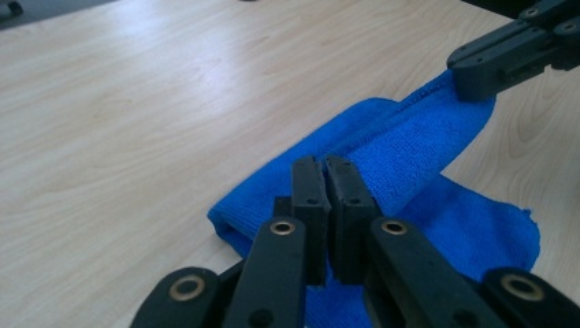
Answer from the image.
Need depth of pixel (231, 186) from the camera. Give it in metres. The distance from the camera to pixel (231, 186) is 0.211 m.
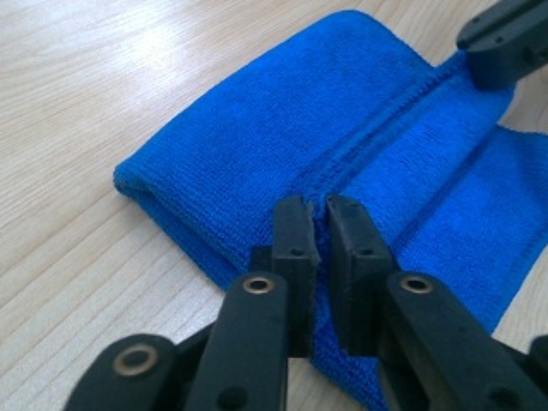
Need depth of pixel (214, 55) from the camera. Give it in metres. The distance from the camera to pixel (214, 55) is 0.213 m.
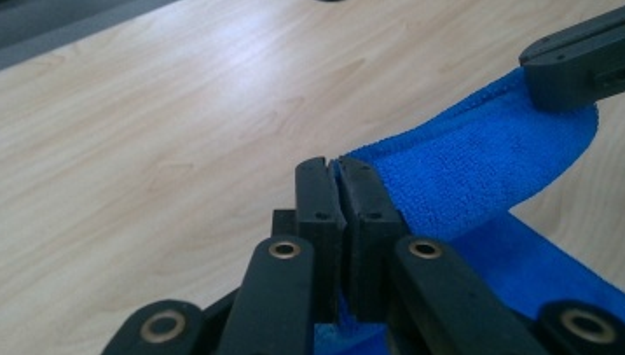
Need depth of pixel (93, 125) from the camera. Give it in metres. The distance from the camera to pixel (93, 125) is 0.263 m.
